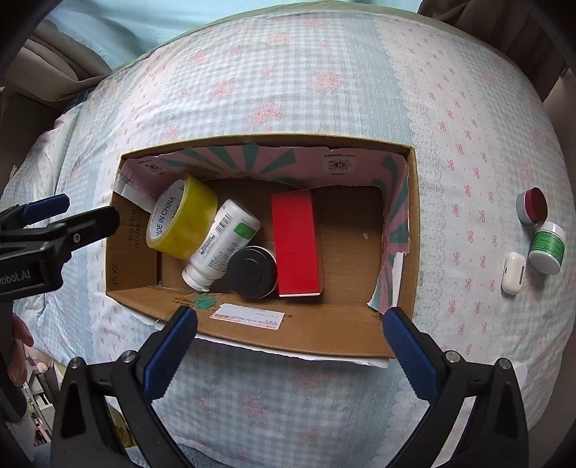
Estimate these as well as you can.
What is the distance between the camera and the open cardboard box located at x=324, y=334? 172 mm.
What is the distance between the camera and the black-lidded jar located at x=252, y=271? 213 mm.
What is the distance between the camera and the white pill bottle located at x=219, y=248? 223 mm.
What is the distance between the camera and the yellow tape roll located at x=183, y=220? 203 mm.
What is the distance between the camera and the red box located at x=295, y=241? 213 mm.
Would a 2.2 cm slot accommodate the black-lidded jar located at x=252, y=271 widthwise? No.
